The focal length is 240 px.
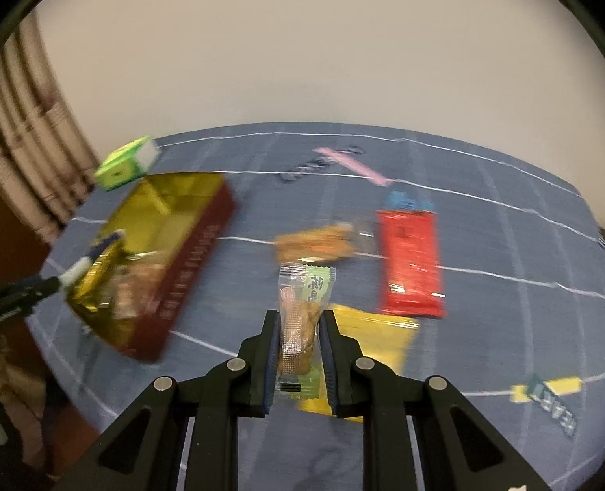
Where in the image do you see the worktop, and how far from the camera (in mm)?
[497,233], 234 mm

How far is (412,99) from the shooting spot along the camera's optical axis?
1.123 feet

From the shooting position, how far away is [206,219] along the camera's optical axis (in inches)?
9.77

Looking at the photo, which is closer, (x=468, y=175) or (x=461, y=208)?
(x=461, y=208)

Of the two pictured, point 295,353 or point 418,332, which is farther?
point 418,332

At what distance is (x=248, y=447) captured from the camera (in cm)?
14.1

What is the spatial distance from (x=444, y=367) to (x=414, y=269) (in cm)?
9.4

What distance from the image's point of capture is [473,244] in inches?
9.08

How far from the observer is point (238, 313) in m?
0.22

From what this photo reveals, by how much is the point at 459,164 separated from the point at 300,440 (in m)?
0.42

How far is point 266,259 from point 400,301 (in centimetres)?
14.0

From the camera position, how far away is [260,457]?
5.33 inches

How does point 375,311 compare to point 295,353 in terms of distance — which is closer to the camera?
point 295,353

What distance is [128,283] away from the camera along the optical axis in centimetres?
20.2

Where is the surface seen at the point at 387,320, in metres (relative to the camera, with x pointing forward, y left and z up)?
(0.188, -0.071, -0.062)

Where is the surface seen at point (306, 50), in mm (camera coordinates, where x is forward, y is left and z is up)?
(325, -8, 343)

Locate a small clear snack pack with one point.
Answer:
[303, 319]

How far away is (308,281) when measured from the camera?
12.6cm

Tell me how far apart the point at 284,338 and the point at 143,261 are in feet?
0.83
